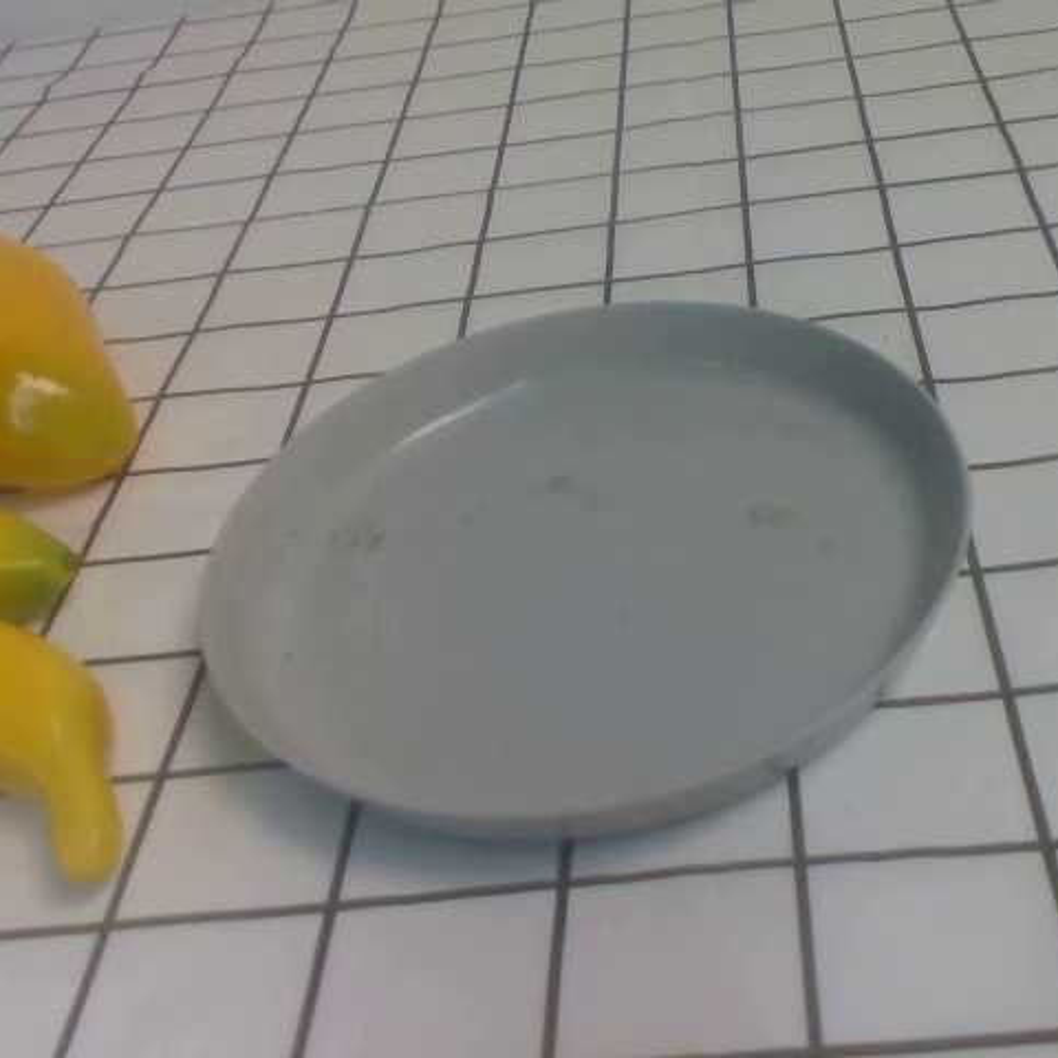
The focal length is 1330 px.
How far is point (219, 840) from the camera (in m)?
0.317
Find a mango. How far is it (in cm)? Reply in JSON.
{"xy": [42, 375], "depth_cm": 40.9}
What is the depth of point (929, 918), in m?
0.277
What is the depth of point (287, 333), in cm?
49.6
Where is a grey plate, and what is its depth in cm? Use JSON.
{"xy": [596, 554], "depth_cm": 36.8}
